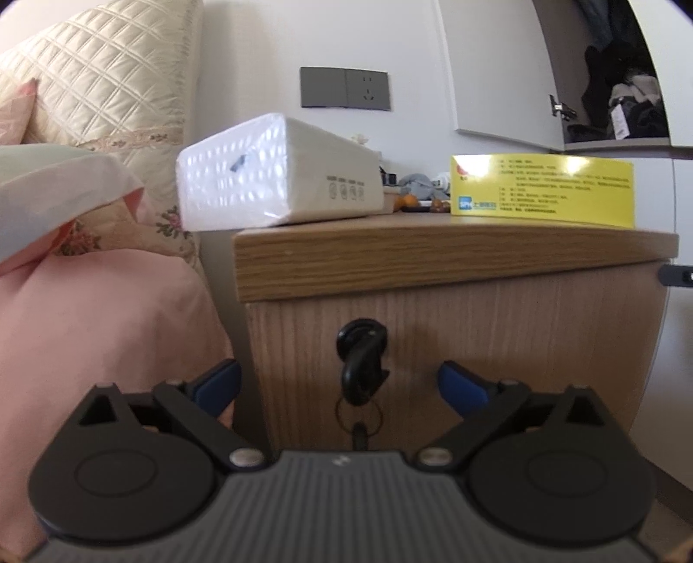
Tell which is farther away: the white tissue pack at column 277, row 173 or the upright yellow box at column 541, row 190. upright yellow box
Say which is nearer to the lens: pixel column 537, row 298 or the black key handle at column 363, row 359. black key handle at column 363, row 359
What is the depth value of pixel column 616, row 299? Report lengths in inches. 7.1
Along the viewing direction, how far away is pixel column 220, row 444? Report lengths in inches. 2.5
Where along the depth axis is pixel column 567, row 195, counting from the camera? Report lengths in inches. 7.7
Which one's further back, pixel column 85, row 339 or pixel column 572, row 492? pixel column 85, row 339
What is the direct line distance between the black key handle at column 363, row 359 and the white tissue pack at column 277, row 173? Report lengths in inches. 3.8
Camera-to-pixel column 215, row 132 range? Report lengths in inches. 19.0
